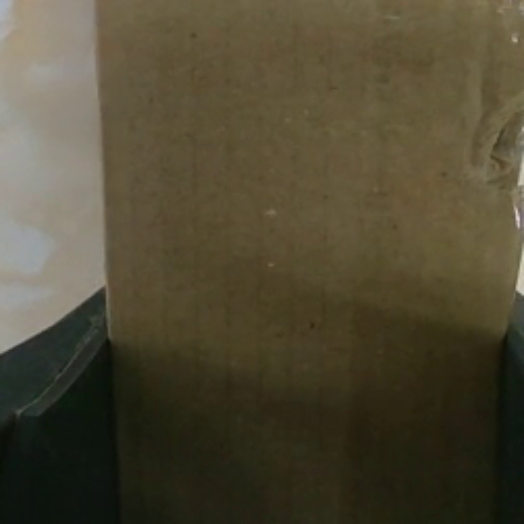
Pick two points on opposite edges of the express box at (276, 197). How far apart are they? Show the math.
True size ≈ 5.1 cm
Opposite edges: (105, 197), (520, 197)
Apparent size = 520 - 105 = 415 px
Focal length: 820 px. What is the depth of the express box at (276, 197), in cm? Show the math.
Distance = focal length × true size / apparent size = 820 × 5.1 / 415 = 10.1 cm
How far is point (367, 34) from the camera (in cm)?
9.4
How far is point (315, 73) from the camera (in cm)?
9.5
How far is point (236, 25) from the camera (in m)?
0.094
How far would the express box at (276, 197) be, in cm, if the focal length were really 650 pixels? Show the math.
Distance = focal length × true size / apparent size = 650 × 5.1 / 415 = 8.0 cm
